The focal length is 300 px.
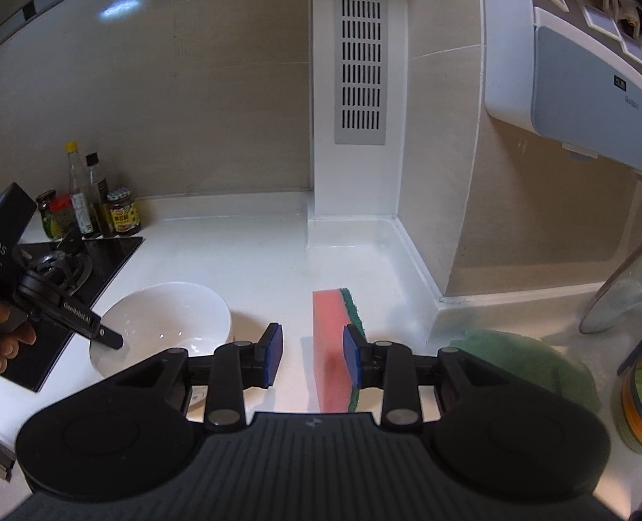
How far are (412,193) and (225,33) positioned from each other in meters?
0.50

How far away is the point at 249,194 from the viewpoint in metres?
0.69

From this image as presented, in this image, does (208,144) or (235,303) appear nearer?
(235,303)

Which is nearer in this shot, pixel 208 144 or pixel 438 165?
pixel 438 165

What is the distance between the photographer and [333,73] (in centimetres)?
41.0

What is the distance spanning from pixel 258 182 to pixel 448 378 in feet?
2.15

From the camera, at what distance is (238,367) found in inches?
3.24

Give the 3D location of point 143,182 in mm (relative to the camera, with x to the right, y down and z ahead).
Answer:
(-444, -199, 663)

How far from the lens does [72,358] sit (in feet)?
1.02

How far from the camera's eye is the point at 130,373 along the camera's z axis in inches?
2.79

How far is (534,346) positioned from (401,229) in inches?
10.63

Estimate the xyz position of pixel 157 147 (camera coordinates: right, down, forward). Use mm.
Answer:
(-386, -270, 619)

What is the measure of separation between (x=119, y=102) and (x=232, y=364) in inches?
30.41

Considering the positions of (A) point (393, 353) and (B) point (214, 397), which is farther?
(A) point (393, 353)

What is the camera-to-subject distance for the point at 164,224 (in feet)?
2.19

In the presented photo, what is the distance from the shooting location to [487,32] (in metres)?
0.17

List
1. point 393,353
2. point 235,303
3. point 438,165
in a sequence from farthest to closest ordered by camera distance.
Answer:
point 235,303, point 438,165, point 393,353

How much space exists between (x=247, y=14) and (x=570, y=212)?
0.65m

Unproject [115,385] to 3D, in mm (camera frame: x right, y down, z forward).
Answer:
(-54, 32, 62)

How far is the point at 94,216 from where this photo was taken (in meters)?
0.62

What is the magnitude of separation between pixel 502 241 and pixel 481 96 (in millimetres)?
154

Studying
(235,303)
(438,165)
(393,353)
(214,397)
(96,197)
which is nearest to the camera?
(214,397)

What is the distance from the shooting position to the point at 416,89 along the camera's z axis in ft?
1.19
